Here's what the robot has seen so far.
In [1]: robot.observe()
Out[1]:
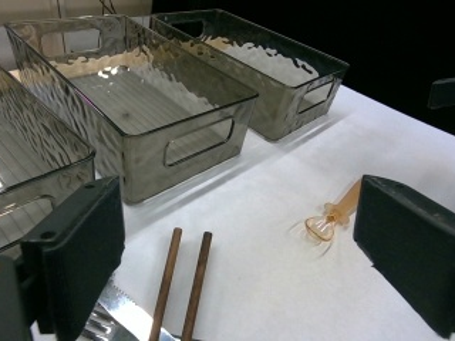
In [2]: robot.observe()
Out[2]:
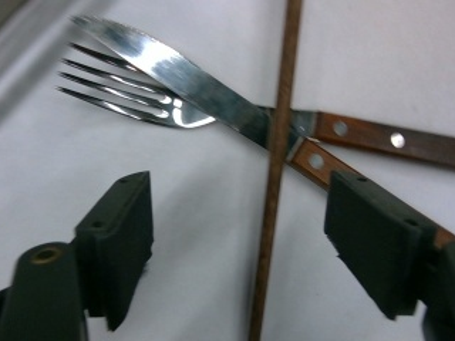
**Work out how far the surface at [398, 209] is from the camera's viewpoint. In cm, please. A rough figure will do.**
7 centimetres

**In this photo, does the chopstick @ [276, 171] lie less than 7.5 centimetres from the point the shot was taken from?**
no

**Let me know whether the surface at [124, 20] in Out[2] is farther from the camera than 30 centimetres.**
no

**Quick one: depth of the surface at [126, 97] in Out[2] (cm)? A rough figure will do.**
13 centimetres

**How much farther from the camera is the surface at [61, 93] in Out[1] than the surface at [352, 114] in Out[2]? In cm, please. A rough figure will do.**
14 centimetres

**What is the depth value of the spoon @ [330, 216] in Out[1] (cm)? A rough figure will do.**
30 centimetres

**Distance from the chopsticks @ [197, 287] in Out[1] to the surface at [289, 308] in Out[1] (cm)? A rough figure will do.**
7 centimetres

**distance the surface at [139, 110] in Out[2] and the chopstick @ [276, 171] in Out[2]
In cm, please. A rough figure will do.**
7 centimetres

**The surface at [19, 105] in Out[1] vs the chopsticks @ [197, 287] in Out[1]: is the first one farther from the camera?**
yes

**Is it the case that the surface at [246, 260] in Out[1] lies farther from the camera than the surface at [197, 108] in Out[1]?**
no

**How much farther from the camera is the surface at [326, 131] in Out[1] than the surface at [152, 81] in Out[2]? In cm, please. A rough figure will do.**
30 centimetres

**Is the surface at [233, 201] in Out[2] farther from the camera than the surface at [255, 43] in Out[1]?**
no

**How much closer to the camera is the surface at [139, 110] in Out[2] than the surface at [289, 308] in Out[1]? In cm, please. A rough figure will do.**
9 centimetres

